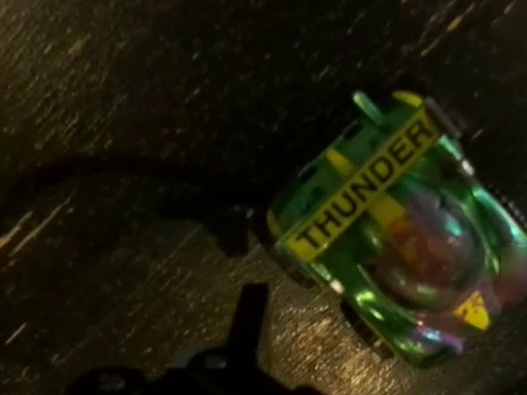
<question>Would the toy car make it through a 6in-wide passage?</question>
<answer>Yes.</answer>
<question>Find the distance between the toy car and the camera. I need it in inches. Digits only.</question>
<answer>5.5</answer>
